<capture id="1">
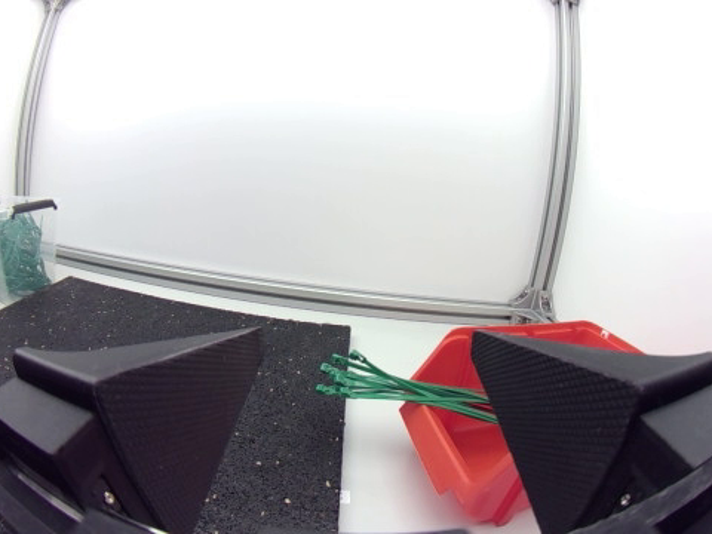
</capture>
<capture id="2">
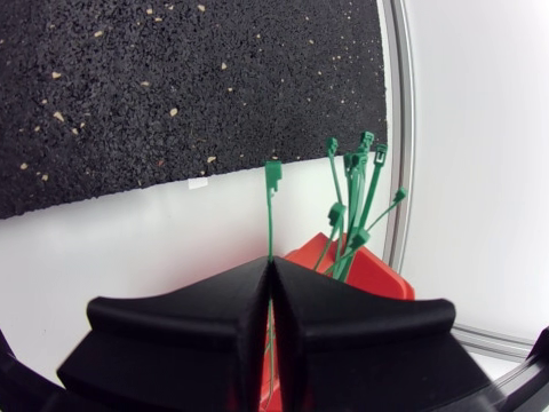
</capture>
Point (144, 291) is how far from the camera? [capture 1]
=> 57.2 cm
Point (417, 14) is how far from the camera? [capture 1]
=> 49.9 cm
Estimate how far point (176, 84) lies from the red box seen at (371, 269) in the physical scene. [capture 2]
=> 18.2 cm
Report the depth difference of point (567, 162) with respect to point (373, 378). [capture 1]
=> 24.8 cm
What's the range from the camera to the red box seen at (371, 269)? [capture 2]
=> 18.4 cm
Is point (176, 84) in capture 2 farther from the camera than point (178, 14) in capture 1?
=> no
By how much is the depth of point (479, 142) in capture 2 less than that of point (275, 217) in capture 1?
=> 26.2 cm
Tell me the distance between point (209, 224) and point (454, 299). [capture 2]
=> 54.0 cm
